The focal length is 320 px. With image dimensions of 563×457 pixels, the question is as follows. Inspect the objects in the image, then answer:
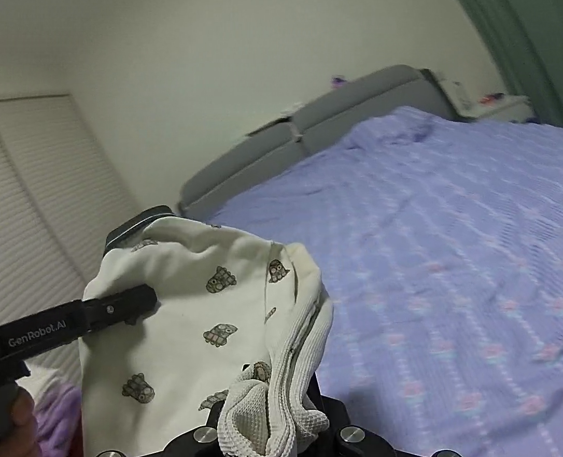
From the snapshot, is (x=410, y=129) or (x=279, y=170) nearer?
(x=410, y=129)

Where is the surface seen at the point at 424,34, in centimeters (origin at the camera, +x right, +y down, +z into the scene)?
(93.7, -135.2, 172.8)

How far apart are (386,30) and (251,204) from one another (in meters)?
1.50

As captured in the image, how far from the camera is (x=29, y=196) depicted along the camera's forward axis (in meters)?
1.49

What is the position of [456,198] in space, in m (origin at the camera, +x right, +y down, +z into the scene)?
(0.349, -0.073, 0.580)

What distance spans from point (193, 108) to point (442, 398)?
2.27m

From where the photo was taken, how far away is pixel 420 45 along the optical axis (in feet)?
5.79

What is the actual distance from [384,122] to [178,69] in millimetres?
1535

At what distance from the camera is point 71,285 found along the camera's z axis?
5.004ft

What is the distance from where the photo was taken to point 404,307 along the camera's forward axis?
0.39m

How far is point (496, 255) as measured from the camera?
371mm

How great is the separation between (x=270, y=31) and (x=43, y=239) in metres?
1.91

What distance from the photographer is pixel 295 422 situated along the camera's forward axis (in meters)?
0.08

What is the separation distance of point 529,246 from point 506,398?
0.23m

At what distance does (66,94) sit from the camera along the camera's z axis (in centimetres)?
211.9

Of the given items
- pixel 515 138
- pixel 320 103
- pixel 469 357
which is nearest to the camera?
pixel 469 357

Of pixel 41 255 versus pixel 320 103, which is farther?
pixel 320 103

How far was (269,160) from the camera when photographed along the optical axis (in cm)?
191.0

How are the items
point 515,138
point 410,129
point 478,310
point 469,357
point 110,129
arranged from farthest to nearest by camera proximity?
point 110,129, point 410,129, point 515,138, point 478,310, point 469,357

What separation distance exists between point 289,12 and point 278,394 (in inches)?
91.71

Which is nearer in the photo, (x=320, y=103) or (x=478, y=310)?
(x=478, y=310)

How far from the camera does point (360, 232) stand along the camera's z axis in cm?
67.5

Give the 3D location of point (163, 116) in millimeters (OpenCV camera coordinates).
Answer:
(-851, -852, 2163)
